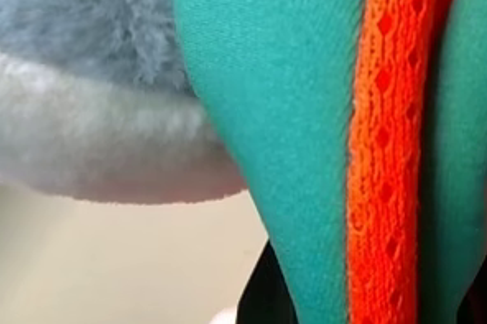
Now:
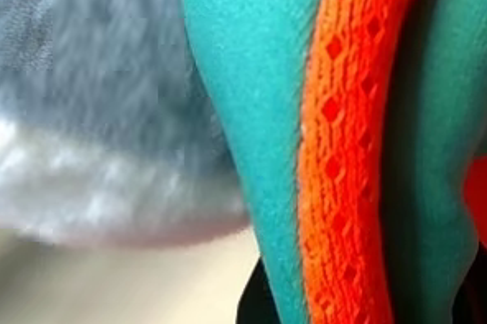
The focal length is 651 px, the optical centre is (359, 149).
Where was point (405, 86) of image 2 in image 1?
moved
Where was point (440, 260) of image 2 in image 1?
moved
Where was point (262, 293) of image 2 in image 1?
on the gripper
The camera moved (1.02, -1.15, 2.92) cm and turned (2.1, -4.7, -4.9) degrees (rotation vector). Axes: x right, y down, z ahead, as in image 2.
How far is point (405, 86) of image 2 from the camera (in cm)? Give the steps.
In image 1: it moved, so can't triangulate
Estimated depth ~ 6.8 cm
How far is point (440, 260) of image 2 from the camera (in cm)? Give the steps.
In image 1: it moved, so can't triangulate
Estimated depth ~ 7.4 cm
